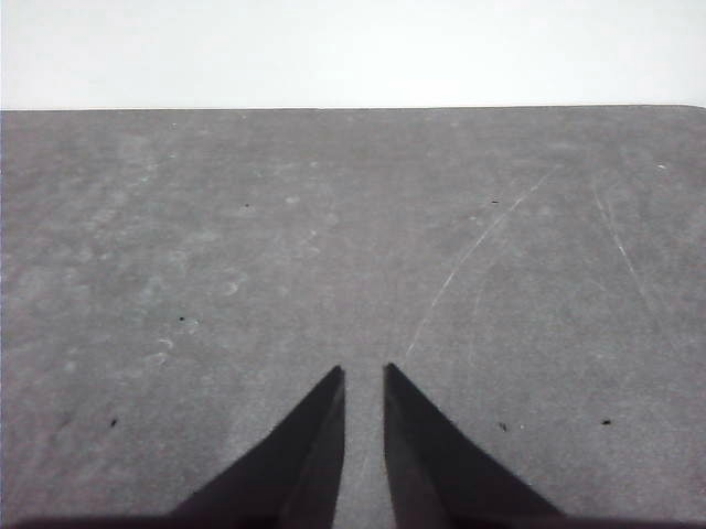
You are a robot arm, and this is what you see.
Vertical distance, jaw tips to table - 11.7 cm
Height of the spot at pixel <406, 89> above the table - 2.7 cm
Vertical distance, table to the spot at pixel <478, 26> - 10.4 cm
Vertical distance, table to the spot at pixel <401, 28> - 10.0 cm
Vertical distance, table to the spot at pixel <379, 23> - 10.6 cm
